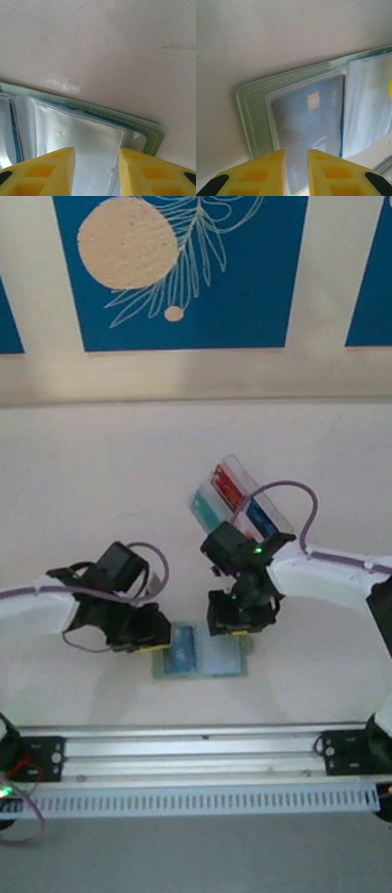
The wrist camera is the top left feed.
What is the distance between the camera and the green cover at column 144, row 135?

Seen from the camera, the green cover at column 144, row 135 lies at a depth of 9.1 centimetres.

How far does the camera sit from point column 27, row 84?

Point column 27, row 84 appears at a camera distance of 9.9 centimetres.

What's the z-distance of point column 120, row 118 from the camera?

The depth of point column 120, row 118 is 9.0 centimetres.

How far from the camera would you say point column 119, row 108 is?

From the viewpoint of this photo, point column 119, row 108 is 9.0 centimetres away.

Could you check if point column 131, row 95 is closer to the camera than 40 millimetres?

No.

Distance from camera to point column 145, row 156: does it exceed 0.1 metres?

No.

